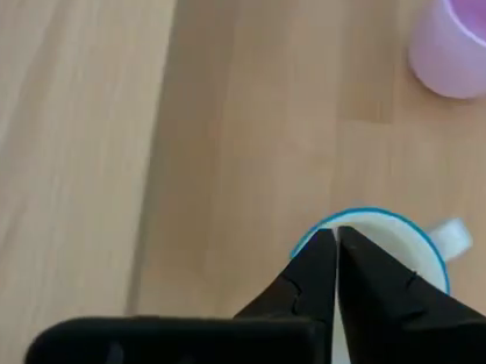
Input: Where in the image do you see the white-cream mug, and how far from the camera (in centimeters)?
Output: (x=394, y=242), 20 cm
